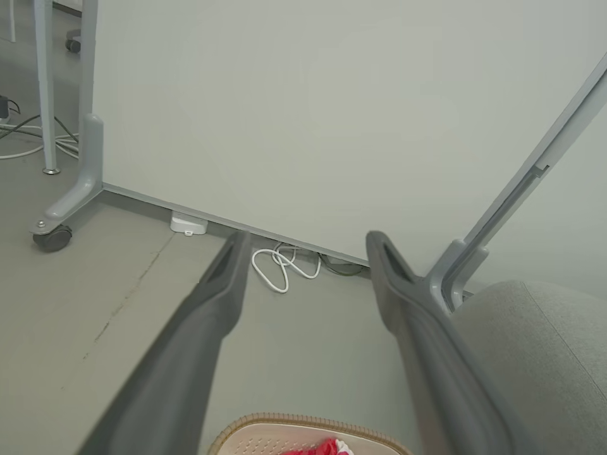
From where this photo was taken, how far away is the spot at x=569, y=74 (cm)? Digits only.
58.0
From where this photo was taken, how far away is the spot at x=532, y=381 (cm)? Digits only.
42.6
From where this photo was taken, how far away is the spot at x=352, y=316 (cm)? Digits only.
80.1
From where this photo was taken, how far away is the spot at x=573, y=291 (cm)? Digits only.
54.6
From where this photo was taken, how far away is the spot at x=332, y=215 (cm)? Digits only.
79.7
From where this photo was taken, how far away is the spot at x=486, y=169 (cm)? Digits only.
70.5
